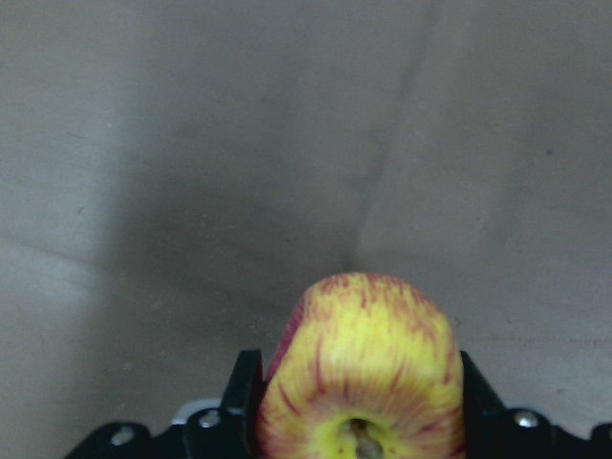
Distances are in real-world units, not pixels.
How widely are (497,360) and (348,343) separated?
0.102m

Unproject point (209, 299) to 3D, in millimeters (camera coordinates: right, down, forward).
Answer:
(-42, 29, 181)

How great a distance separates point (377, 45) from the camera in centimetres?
16.0

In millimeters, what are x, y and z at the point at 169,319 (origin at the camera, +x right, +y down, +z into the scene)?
(-59, 37, 183)

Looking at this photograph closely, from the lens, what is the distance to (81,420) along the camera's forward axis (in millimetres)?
193

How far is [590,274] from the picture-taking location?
179 mm

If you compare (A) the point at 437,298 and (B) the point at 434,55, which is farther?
(A) the point at 437,298

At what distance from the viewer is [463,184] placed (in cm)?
17.1

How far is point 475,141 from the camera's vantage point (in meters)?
0.167

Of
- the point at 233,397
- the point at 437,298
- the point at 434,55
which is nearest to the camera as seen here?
the point at 233,397

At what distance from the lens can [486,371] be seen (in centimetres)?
18.8

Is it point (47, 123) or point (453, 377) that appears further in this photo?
point (47, 123)

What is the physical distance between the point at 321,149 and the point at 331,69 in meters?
0.029

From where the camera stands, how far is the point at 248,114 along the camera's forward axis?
165 millimetres

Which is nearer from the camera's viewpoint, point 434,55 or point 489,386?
point 489,386

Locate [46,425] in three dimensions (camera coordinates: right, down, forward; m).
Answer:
(-0.117, 0.085, 0.193)

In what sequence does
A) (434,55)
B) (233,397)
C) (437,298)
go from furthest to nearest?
(437,298)
(434,55)
(233,397)

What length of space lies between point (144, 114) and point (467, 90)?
119mm

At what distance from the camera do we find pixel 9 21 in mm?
159

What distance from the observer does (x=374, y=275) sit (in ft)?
0.451

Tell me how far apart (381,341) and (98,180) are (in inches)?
4.89

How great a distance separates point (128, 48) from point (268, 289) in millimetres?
104

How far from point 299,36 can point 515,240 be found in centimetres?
11.3
